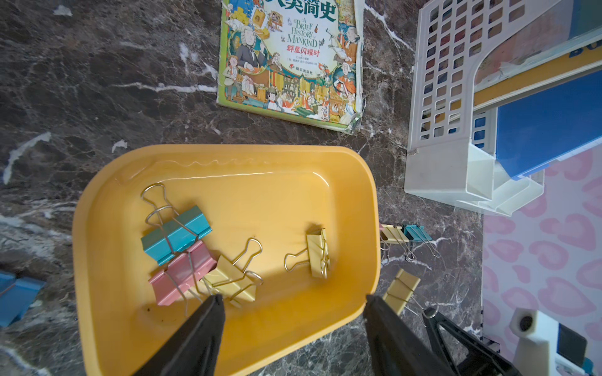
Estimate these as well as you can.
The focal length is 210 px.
The spot at pixel column 312, row 50 and the spot at pixel column 319, row 331: which one is nearer to the camera? Format: JSON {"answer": "spot at pixel column 319, row 331"}
Please tell me the depth of the spot at pixel column 330, row 60 as seen from the camera. (Unit: centimetres) Format: JSON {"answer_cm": 27.4}
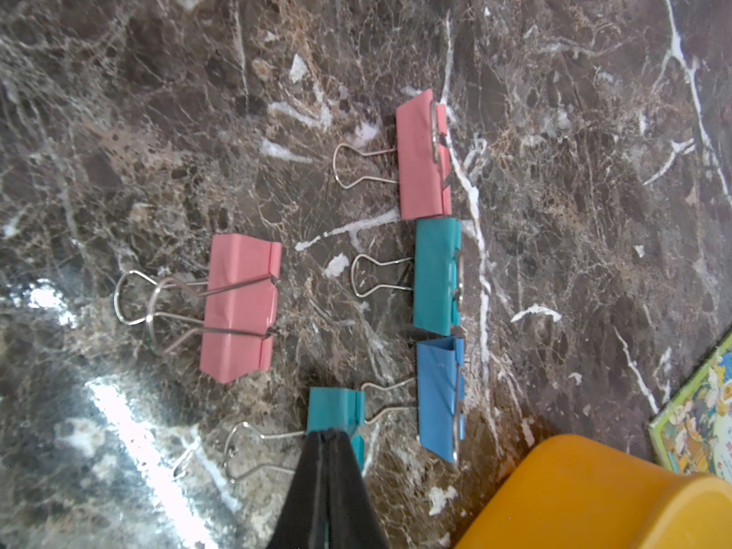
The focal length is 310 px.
Please tell me the depth of the spot at pixel column 185, row 201 as seen from the camera. (Unit: centimetres) Format: JSON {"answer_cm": 11.4}
